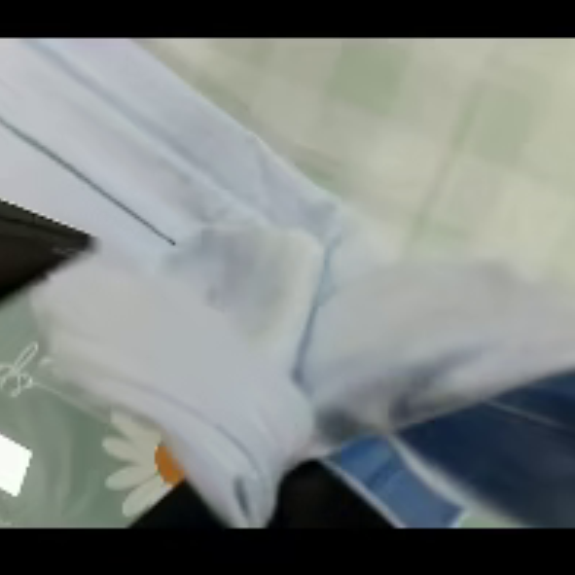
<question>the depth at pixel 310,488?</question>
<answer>149 millimetres.</answer>
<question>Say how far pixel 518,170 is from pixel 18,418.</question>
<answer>385 millimetres.</answer>
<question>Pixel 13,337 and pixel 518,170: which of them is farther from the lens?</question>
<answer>Pixel 13,337.</answer>
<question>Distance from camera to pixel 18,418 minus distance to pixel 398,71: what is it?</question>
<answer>86 millimetres.</answer>
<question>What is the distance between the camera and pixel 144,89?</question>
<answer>431 millimetres.</answer>
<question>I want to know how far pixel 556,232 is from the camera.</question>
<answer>394 millimetres.</answer>
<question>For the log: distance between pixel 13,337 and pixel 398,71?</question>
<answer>324 millimetres.</answer>
